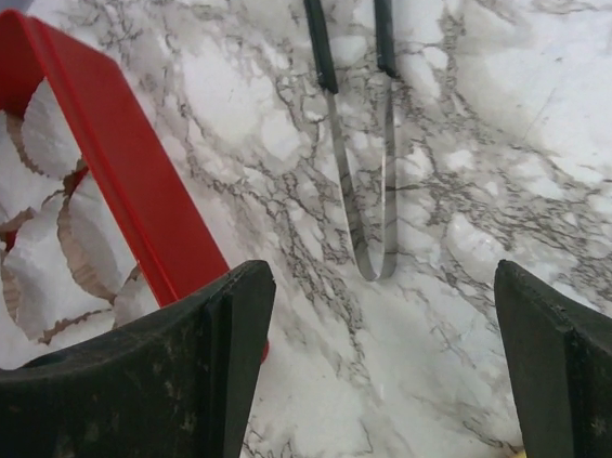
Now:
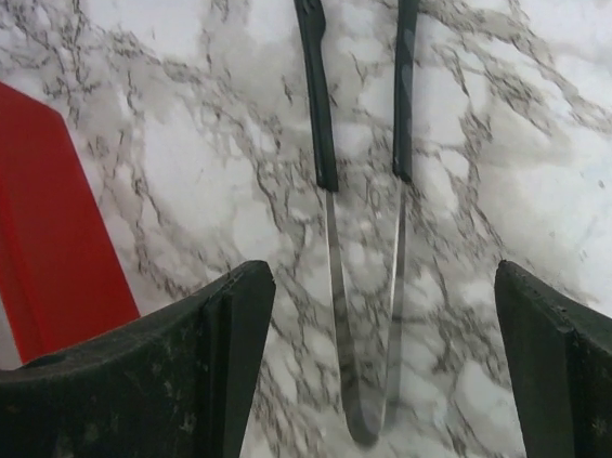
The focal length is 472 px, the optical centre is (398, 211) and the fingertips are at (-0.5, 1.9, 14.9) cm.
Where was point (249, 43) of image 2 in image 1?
out of view
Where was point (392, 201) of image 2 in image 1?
[386, 95]
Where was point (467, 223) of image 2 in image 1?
[448, 105]
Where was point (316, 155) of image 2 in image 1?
[317, 66]
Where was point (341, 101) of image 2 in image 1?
[339, 18]
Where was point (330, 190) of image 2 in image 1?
[333, 93]
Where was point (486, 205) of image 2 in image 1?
[463, 88]
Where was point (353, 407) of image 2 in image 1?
[363, 257]
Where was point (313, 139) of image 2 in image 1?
[314, 53]
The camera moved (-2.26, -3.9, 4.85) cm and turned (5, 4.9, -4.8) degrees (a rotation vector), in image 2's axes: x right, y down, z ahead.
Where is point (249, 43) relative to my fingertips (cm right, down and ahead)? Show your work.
In image 1: out of view, so can't triangulate
Depth: about 26.0 cm
Right of the camera = (x - centre x) * depth / focal length = (249 - 398) * 26.0 / 472 = -8.2 cm
Down from the camera = (y - centre y) * depth / focal length = (43 - 211) * 26.0 / 472 = -9.3 cm
Offset = (right, down, depth) - fingertips = (-8.2, -9.3, 26.0) - (-0.5, 1.9, 14.9) = (-7.7, -11.2, 11.1) cm
If I closed now, would that point be between the fingertips? no
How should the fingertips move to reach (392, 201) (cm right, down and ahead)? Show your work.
In image 1: (386, 95)
Lens distortion: small
With the camera's turn undone = (386, 95) rotated by (-5, -4.9, 4.8) degrees = (354, 135)
Disparity in y = 135 - 201 = -66 px
Pixels from centre = 135 - 211 = -76 px
Depth = (focal length * move down - pixels from centre * move ahead) / disparity = (472 * (-3.9) - (-76) * 4.85) / (-66) = (-1840.8 - (-368.6)) / (-66) = -1472.2 / (-66) = 22.3 cm
Right of the camera = (x - centre x) * depth / focal length = (392 - 398) * 22.3 / 472 = -0.3 cm
Down from the camera = (y - centre y) * depth / focal length = (201 - 211) * 22.3 / 472 = -0.5 cm
Offset = (right, down, depth) - fingertips = (-0.3, -0.5, 22.3) - (-0.5, 1.9, 14.9) = (0.2, -2.4, 7.4) cm
If I closed now, would that point be between the fingertips? no
